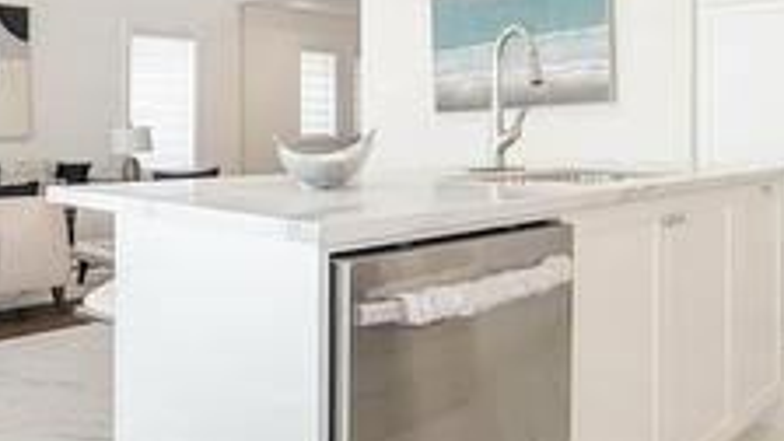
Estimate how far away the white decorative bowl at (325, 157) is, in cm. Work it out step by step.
Edges: (275, 151), (372, 146)
Real size ≈ 19.1 cm
Size in the image = √((372 − 275)² + (151 − 146)²) = 97 px
Focal length ≈ 740 px
Depth = focal length × real size ÷ size in the image = 740 × 19.1 ÷ 97 = 145.7 cm
